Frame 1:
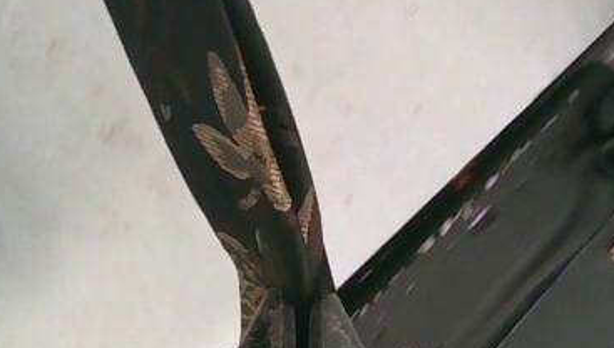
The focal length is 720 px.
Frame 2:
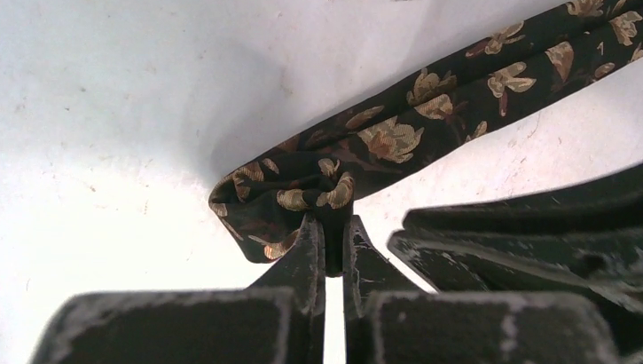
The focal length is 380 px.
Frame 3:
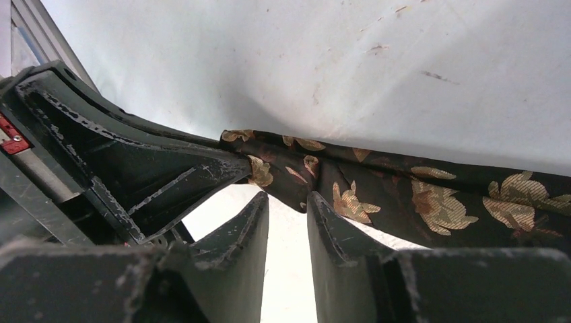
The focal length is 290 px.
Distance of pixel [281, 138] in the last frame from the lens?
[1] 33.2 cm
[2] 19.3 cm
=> [2]
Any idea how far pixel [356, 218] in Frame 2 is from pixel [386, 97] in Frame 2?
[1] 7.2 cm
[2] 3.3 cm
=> [1]
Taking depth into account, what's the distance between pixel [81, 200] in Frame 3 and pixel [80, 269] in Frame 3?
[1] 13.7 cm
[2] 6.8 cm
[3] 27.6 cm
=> [1]
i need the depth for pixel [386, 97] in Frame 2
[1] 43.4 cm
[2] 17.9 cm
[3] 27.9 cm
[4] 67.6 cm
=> [2]
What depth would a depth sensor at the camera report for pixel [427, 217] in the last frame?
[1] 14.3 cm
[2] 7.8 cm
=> [1]
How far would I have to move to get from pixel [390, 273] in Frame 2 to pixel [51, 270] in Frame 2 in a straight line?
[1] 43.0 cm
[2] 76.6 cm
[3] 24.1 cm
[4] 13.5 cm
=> [4]
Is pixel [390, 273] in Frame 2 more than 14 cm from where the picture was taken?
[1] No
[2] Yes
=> [1]
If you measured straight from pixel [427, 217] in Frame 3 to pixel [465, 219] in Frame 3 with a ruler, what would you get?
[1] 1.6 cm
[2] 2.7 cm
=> [1]
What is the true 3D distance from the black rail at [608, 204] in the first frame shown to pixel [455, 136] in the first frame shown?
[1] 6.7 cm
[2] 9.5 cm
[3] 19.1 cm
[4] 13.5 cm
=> [2]
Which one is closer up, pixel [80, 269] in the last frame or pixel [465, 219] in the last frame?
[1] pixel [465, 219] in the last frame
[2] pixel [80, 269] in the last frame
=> [2]
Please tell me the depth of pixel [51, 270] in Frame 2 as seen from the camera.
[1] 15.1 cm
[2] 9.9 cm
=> [1]
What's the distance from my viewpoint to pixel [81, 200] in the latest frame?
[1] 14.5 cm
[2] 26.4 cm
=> [1]
